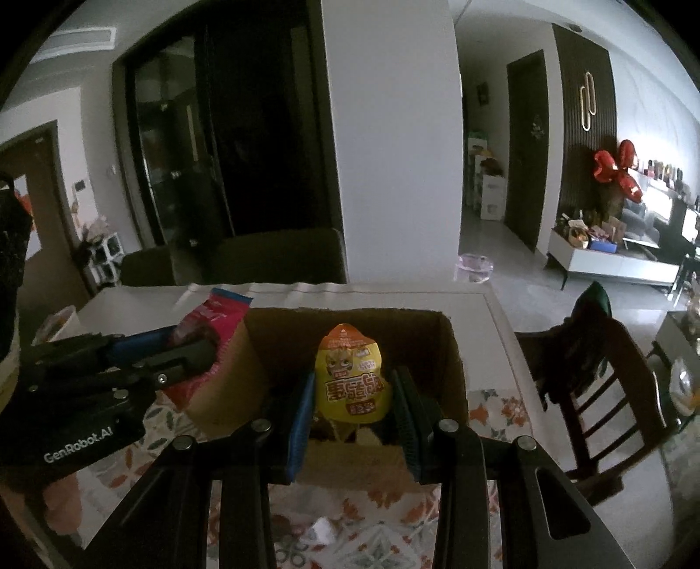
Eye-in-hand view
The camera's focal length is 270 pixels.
How much is the distance from the surface at (495, 393) to the surface at (473, 391)? A rough figure will do.

3 centimeters

In this picture, how far from the camera is the red packet seen at (215, 315)? A rough figure will do.

14 centimeters

Estimate depth: the yellow snack pouch seen at (350, 377). A rough figure will do.

11 centimeters

